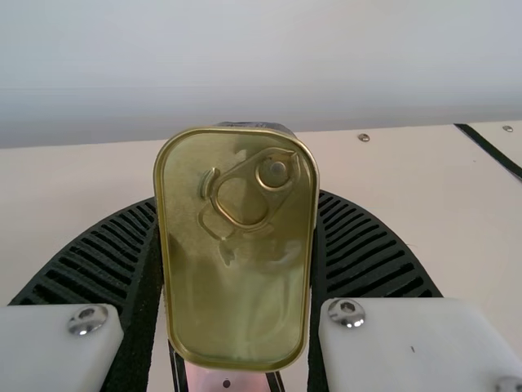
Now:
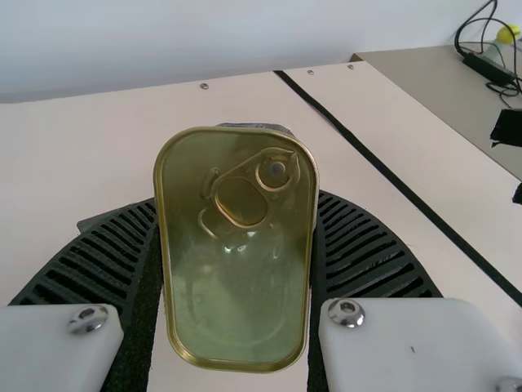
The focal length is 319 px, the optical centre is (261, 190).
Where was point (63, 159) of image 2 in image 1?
hidden
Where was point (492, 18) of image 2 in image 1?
out of view
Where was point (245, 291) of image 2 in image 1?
moved
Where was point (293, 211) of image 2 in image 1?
moved
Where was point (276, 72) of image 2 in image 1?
[458, 125]
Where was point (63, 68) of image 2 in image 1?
[198, 103]
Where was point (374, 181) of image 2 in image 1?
out of view
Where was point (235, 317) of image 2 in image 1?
moved
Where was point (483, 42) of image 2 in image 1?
out of view
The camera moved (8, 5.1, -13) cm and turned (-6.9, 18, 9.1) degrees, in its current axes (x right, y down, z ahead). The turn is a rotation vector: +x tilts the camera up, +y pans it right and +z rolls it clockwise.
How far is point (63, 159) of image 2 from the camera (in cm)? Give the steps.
Match in image 1: hidden, so can't triangulate
Depth ≈ 35.9 cm
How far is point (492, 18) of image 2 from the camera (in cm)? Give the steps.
Match in image 1: out of view, so can't triangulate
Depth ≈ 109.1 cm
